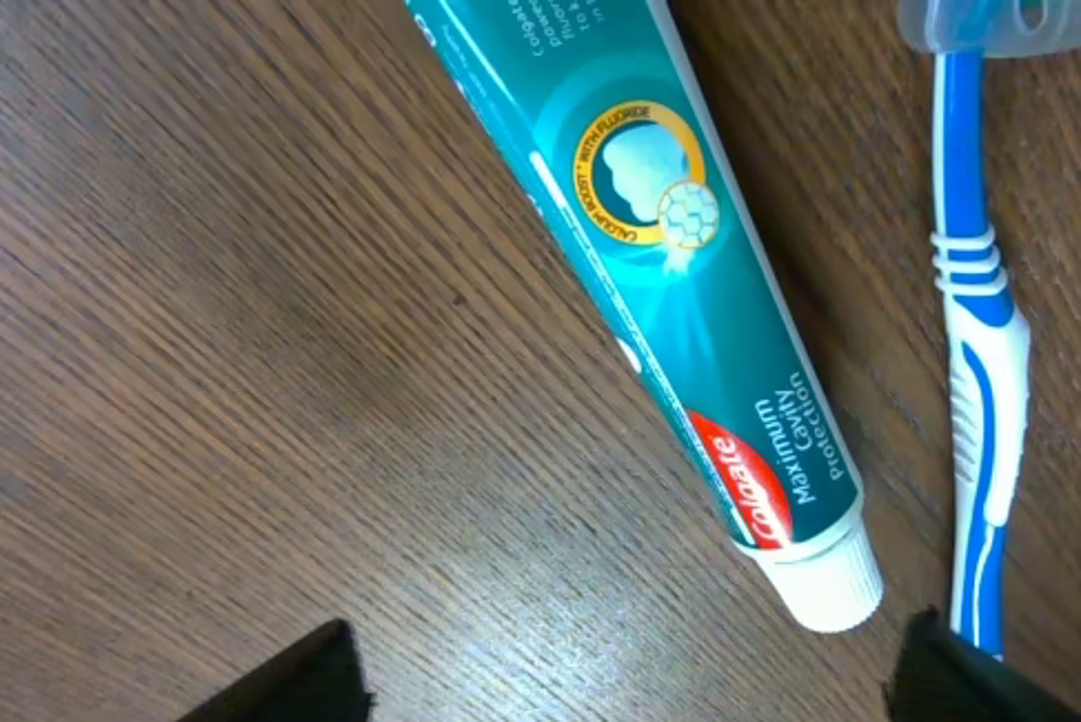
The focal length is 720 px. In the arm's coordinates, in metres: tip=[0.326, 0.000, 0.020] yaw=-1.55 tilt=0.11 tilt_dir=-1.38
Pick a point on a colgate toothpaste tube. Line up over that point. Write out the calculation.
Colgate toothpaste tube: pixel (667, 267)
Spot straight below the gripper: (608, 520)
Error right in the image ≈ 0.005 m
Error up in the image ≈ 0.049 m
Image right, in the arm's axes = (cos(yaw), sin(yaw)) = (cos(-1.55), sin(-1.55)) = (0.021, -1.000)
Image up, in the arm's axes = (-sin(yaw), cos(yaw)) = (1.000, 0.021)
Move = error right × image right + error up × image up = 0.005 × (0.021, -1.000) + 0.049 × (1.000, 0.021) = (0.049, -0.004) m
Goal = tip + move = (0.326, 0.000) + (0.049, -0.004) = (0.375, -0.004) m
Length of the move = √(0.049² + (-0.004)²) = 0.049 m
Lined up before moving (within 0.02 m)? 0.049 ≥ 0.02, so no
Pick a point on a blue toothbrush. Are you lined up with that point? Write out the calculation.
Blue toothbrush: pixel (982, 378)
Spot straight below the gripper: (608, 520)
Error right in the image ≈ 0.054 m
Error up in the image ≈ 0.029 m
Image right, in the arm's axes = (cos(yaw), sin(yaw)) = (cos(-1.55), sin(-1.55)) = (0.021, -1.000)
Image up, in the arm's axes = (-sin(yaw), cos(yaw)) = (1.000, 0.021)
Move = error right × image right + error up × image up = 0.054 × (0.021, -1.000) + 0.029 × (1.000, 0.021) = (0.030, -0.053) m
Goal = tip + move = (0.326, 0.000) + (0.030, -0.053) = (0.356, -0.053) m
Length of the move = √(0.030² + (-0.053)²) = 0.061 m
Lined up (within 0.02 m)? 0.061 ≥ 0.02, so no
